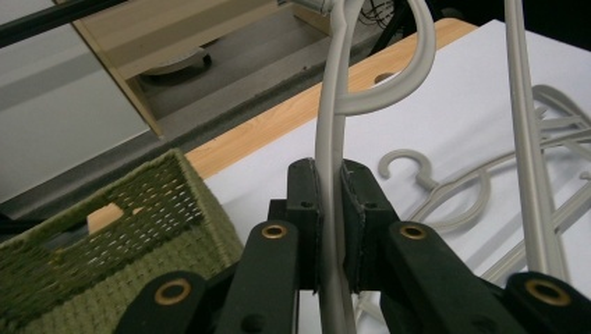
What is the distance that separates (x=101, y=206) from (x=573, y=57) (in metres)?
0.672

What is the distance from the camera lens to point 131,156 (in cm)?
143.8

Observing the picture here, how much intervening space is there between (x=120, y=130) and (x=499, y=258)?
1463 millimetres

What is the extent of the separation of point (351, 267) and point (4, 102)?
145.0 cm

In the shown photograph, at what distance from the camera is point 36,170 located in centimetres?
123.3

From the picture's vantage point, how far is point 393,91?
0.366 feet

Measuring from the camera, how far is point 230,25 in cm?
137.0

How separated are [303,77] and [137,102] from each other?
0.797 metres

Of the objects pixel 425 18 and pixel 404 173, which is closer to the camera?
pixel 425 18

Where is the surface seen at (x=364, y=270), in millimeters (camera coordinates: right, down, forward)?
(18, 27, 79)

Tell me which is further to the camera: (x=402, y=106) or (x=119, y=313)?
(x=402, y=106)

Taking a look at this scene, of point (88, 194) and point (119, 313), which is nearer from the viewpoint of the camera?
point (119, 313)

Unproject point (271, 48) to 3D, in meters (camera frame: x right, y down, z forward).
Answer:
(-0.150, -0.718, 1.817)

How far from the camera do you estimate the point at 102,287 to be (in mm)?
354

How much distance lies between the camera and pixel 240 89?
1609mm

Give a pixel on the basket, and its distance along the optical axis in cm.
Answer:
[105, 230], 33.3 cm

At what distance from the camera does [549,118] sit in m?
0.397

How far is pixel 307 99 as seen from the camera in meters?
0.537
